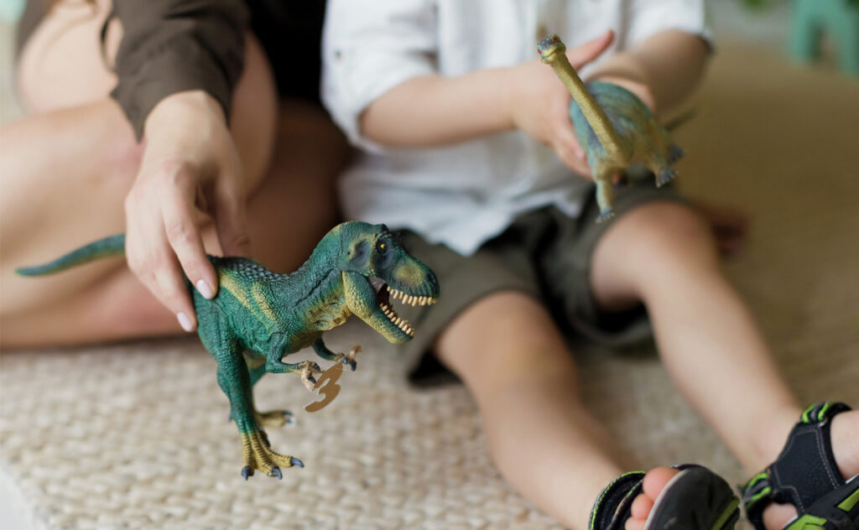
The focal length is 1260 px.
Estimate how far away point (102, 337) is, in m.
1.080
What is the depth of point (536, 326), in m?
1.013
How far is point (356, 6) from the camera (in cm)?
107.0
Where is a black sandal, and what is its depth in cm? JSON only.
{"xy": [673, 503], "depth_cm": 73.4}
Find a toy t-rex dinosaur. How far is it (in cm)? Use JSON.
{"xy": [292, 314], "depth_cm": 72.8}
